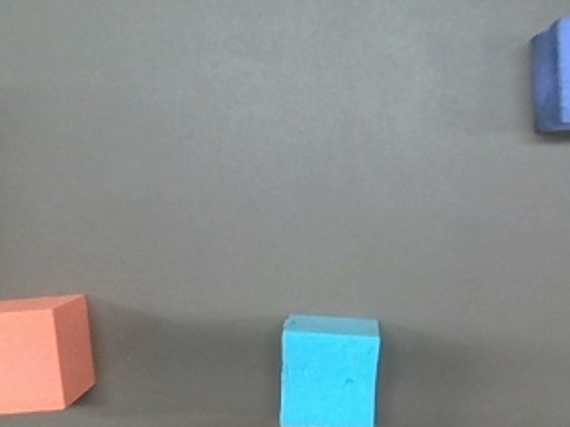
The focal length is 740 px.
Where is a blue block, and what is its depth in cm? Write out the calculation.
Location: (328, 382)
Edges: (283, 371), (374, 375)
Size in the image = sqrt((374 - 283)**2 + (375 - 371)**2) = 91 px
Real size ~ 5.5 cm
Depth = focal length * real size / size in the image = 740 * 5.5 / 91 = 44.7 cm
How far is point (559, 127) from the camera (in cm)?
45.3
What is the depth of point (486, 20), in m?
0.47
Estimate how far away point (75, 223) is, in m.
0.49
